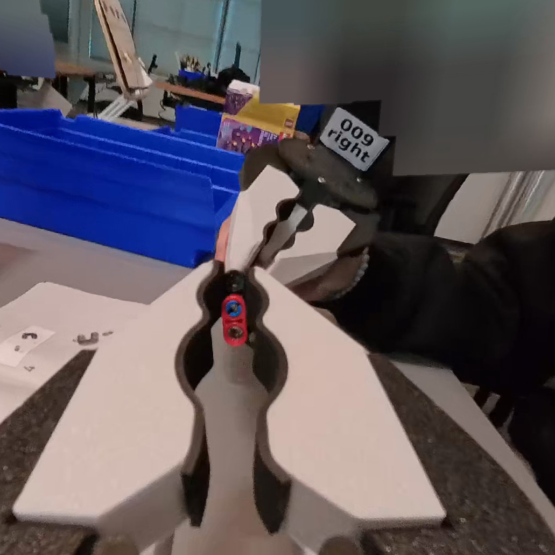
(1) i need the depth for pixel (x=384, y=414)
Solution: about 82 mm
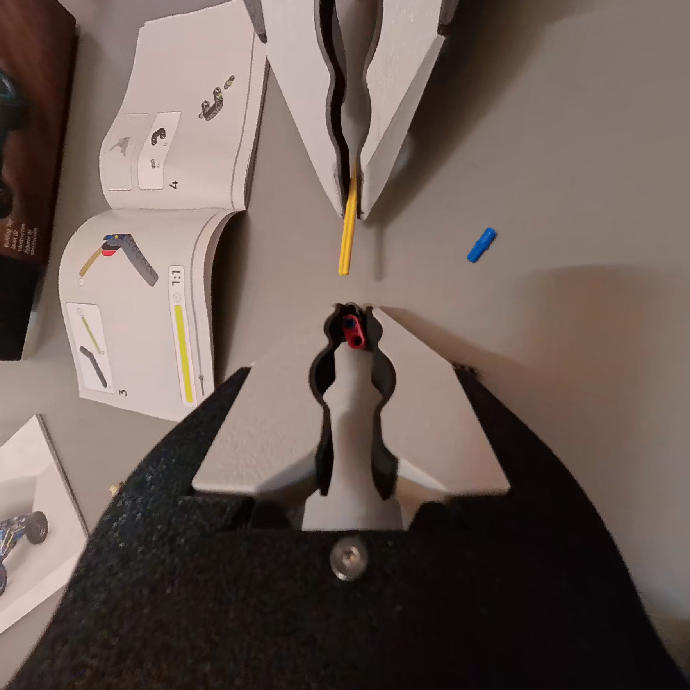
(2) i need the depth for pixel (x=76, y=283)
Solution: about 185 mm
